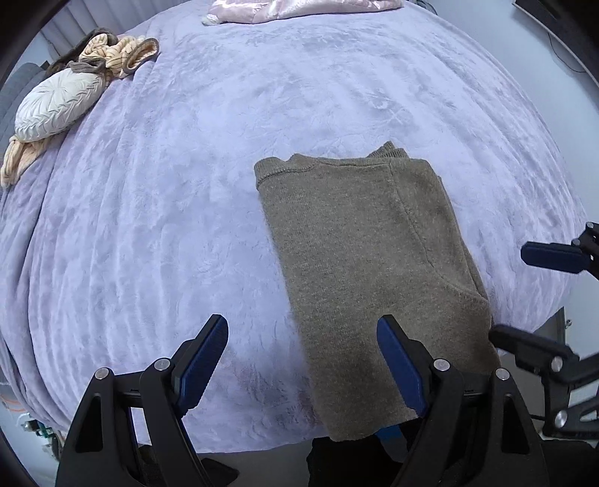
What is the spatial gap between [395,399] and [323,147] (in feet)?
1.005

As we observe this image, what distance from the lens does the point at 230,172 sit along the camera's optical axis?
285mm

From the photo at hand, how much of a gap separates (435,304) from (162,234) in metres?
0.344

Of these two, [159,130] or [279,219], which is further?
[159,130]

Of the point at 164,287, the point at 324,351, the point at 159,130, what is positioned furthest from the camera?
the point at 159,130

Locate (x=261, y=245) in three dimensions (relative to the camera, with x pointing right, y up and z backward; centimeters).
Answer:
(-4.5, 1.1, -25.7)

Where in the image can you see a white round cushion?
[55,108]

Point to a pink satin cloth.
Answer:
(299, 8)

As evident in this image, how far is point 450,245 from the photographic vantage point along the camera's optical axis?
22.5 centimetres

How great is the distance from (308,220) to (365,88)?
0.931 ft

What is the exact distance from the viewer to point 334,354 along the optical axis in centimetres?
19.7

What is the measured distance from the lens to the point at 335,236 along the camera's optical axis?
230 millimetres

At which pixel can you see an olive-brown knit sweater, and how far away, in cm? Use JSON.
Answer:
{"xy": [356, 261], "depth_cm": 22.2}

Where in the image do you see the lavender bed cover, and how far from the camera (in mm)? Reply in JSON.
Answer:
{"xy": [149, 225], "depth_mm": 284}

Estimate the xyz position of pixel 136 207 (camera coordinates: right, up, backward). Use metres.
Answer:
(-0.258, 0.075, -0.291)

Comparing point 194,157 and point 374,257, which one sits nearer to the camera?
point 374,257

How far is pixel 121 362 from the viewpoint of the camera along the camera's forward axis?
0.231m

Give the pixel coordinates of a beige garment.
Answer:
[120,56]

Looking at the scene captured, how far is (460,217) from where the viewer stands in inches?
10.04

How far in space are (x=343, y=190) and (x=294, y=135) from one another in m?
0.123

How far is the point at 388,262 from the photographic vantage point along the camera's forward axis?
22.1cm

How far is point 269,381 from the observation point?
219mm
